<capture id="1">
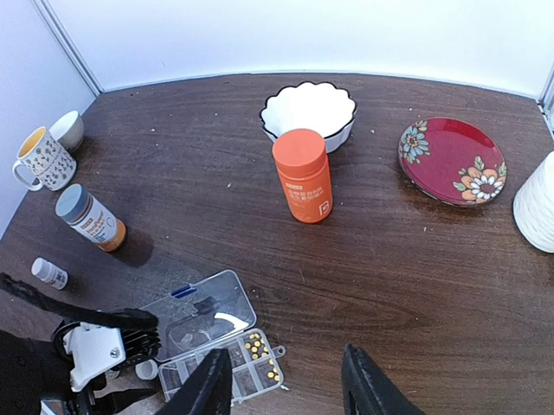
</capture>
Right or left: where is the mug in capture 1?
left
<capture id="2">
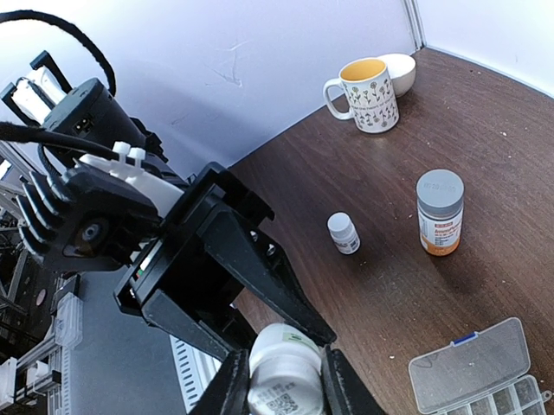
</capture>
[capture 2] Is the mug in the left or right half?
right
